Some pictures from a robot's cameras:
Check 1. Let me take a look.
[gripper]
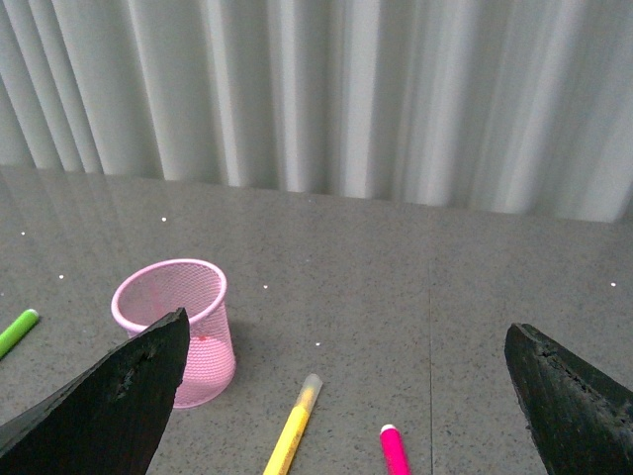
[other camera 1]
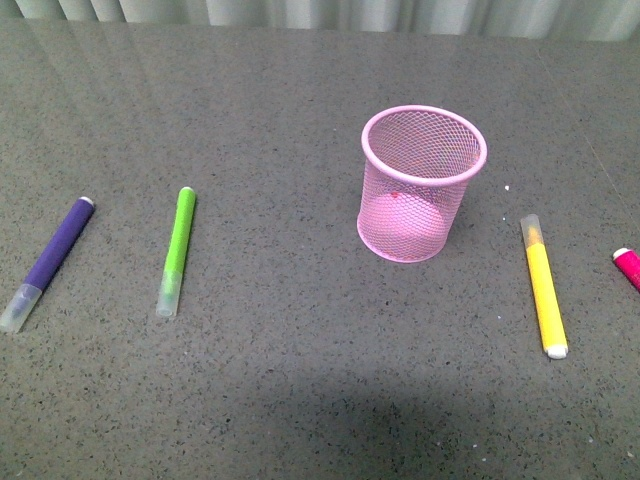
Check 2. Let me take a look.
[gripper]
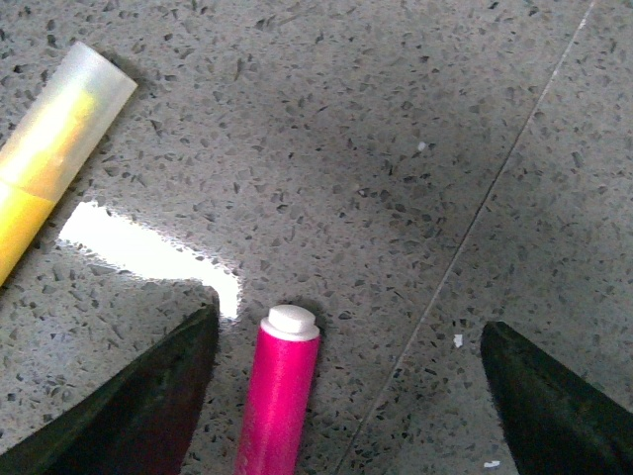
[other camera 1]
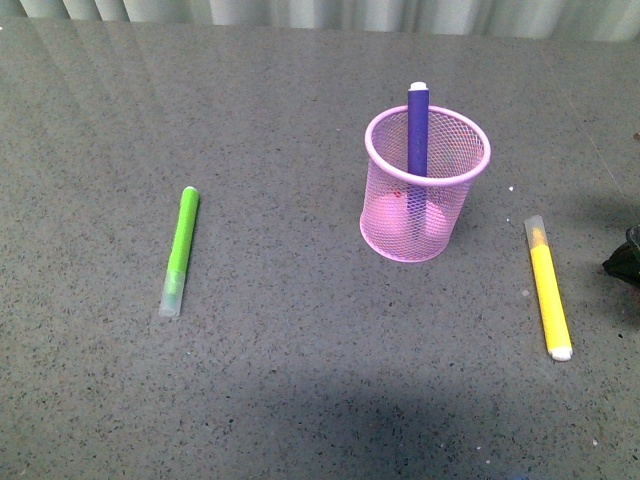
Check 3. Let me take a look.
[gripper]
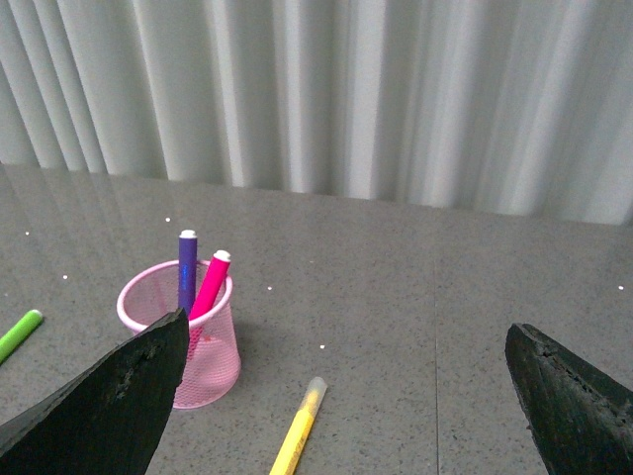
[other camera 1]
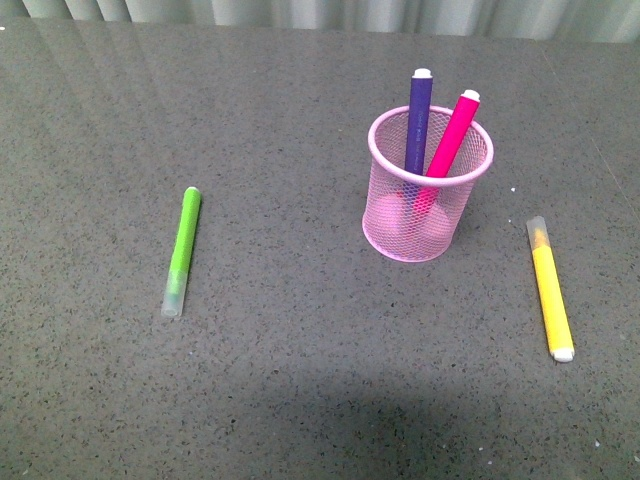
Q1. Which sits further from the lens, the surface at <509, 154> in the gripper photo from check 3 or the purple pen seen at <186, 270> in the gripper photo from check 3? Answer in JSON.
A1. {"result": "surface at <509, 154> in the gripper photo from check 3"}

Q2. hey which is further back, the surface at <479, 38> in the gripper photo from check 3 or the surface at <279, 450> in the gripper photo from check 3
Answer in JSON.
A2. {"result": "surface at <479, 38> in the gripper photo from check 3"}

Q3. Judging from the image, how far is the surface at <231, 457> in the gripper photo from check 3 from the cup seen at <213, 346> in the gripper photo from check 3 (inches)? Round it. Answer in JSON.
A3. {"result_in": 3}

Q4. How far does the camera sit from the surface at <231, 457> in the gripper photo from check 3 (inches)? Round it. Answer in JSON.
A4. {"result_in": 12}

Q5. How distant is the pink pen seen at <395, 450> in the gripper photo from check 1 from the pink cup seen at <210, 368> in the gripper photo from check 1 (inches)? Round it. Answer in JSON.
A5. {"result_in": 6}

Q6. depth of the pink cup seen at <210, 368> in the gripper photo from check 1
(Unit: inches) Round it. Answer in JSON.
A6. {"result_in": 13}

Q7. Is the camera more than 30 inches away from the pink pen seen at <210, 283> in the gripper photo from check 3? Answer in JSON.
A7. {"result": false}

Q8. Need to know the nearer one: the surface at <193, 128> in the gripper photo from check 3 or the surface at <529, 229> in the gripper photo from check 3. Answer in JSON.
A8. {"result": "surface at <529, 229> in the gripper photo from check 3"}

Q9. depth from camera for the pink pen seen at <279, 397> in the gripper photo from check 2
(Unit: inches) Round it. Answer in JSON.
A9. {"result_in": 4}

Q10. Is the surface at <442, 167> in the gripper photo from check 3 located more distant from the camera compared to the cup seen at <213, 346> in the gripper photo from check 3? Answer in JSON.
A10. {"result": true}

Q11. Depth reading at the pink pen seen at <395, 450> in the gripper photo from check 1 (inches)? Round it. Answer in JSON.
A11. {"result_in": 11}

